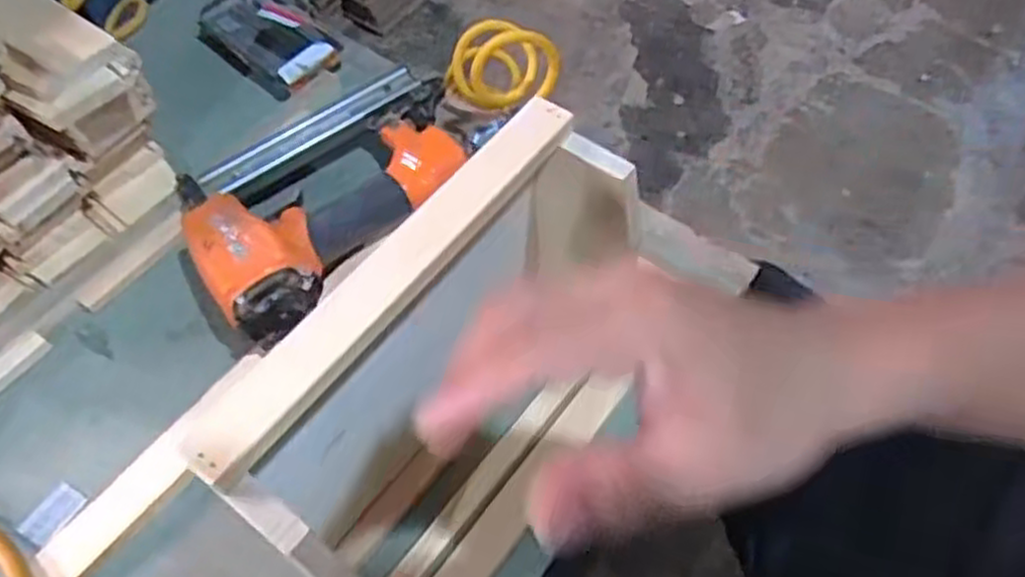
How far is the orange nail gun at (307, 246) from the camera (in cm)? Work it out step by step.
Opposite edges: (200, 310), (439, 79)
Real size ~ 24.6 cm
Size in pixels = sqrt((439 - 200)**2 + (310 - 79)**2) = 332 px
Focal length ~ 780 px
Depth = focal length * real size / size in pixels = 780 * 24.6 / 332 = 57.8 cm
